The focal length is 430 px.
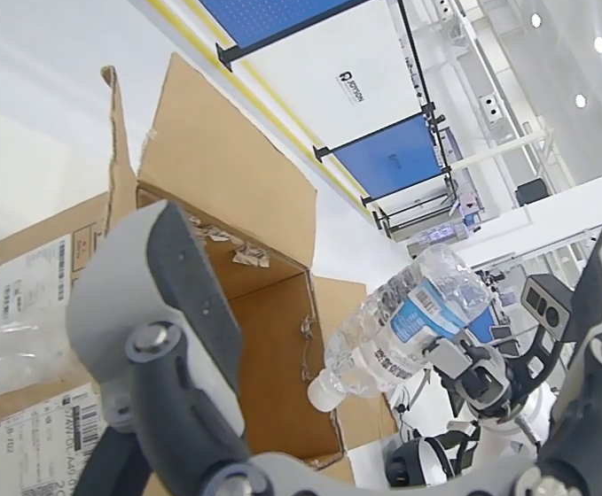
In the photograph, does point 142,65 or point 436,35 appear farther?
point 436,35

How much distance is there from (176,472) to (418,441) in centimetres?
316.6

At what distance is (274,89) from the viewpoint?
3.00 m

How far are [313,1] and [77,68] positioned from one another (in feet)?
4.50

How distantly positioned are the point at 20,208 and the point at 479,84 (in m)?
7.54

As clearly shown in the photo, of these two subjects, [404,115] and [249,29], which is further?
[404,115]

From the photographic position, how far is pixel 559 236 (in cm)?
488.3

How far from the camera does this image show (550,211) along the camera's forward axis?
4932 millimetres

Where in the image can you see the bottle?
(406,326)

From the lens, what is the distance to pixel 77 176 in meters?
0.51

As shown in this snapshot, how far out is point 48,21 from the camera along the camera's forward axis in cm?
146.8

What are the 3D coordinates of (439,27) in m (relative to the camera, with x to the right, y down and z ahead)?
(2.343, -3.862, 6.790)

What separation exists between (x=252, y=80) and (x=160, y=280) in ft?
9.94

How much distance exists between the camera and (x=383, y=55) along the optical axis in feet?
9.05

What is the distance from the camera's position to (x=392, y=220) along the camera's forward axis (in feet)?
17.60

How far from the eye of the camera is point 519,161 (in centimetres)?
635.2

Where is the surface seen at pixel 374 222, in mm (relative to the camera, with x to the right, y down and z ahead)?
(905, -309, 5188)

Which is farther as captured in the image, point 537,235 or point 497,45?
point 497,45
